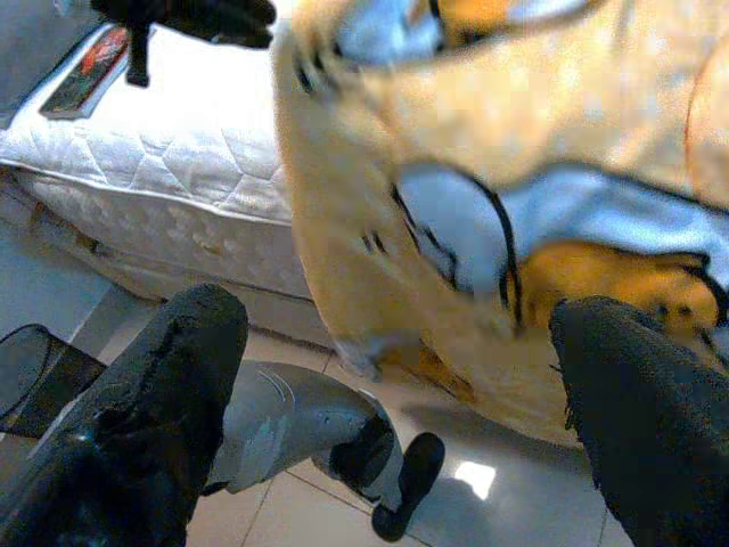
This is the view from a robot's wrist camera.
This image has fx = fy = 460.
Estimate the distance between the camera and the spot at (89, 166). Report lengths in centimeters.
roughly 77.5 centimetres
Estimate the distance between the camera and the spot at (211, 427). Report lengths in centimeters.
roughly 7.7 centimetres
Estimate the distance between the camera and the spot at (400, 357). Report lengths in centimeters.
roughly 51.2 centimetres
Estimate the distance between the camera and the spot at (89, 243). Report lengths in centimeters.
roughly 108.4 centimetres
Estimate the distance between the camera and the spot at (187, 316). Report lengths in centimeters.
roughly 8.2 centimetres
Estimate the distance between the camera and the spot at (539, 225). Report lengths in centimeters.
roughly 29.7 centimetres
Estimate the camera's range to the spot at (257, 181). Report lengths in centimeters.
roughly 55.8 centimetres
